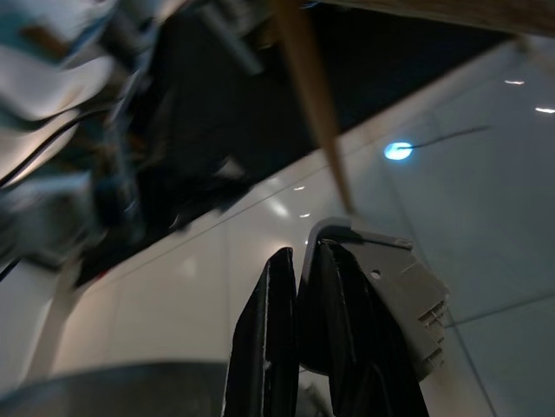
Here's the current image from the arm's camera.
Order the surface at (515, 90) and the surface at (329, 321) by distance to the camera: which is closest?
The surface at (329, 321)
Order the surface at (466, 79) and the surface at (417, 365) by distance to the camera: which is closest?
The surface at (417, 365)
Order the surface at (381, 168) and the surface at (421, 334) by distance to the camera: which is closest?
The surface at (421, 334)
